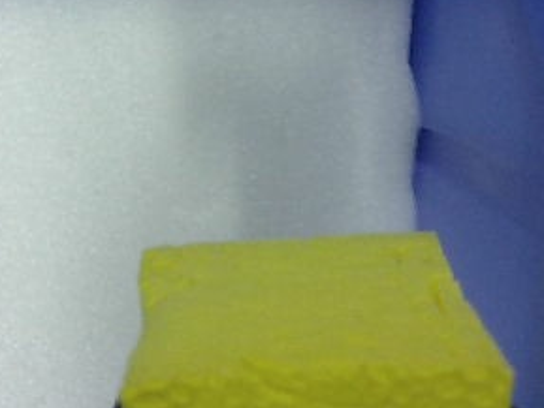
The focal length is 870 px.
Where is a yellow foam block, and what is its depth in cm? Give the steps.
Location: (317, 384)
Edges: (127, 381), (511, 381)
Size in pixels = 511 − 127 = 384 px
Actual size ≈ 5.3 cm
Depth = focal length × actual size / size in pixels = 870 × 5.3 / 384 = 12.0 cm
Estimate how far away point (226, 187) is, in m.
0.274
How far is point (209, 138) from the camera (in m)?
0.272
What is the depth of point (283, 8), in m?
0.268
